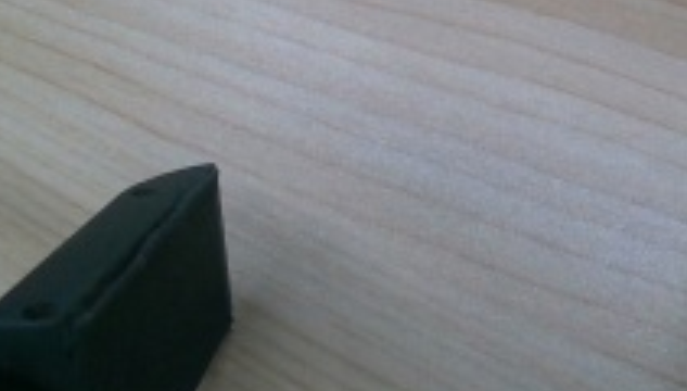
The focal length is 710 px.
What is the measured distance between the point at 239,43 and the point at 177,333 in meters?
0.064

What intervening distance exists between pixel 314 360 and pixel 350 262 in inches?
0.60

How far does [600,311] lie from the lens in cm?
10.1

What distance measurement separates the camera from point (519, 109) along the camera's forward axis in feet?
0.381

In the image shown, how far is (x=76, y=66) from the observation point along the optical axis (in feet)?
0.429

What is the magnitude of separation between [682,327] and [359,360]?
0.047 meters

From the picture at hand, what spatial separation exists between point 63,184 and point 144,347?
0.056m

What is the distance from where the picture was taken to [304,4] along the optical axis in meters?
0.131

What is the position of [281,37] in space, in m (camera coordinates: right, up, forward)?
(-0.011, 0.028, 0.128)

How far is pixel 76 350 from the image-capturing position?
63mm

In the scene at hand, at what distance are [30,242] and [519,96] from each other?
0.081 m

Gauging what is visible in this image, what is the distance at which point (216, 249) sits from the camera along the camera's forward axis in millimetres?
90

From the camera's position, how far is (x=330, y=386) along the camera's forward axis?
4.04 inches

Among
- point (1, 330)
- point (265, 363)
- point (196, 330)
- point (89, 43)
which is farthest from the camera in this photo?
point (89, 43)

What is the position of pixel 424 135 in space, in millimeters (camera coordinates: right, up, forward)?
(14, 10, 116)

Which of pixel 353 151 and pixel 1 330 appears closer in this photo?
pixel 1 330

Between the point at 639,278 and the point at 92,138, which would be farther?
the point at 92,138

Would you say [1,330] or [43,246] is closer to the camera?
[1,330]

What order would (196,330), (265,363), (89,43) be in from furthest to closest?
(89,43)
(265,363)
(196,330)

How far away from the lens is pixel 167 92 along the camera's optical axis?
0.126 meters

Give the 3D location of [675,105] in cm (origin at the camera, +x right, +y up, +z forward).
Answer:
(5.6, 1.5, 11.2)

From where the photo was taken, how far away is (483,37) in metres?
0.123
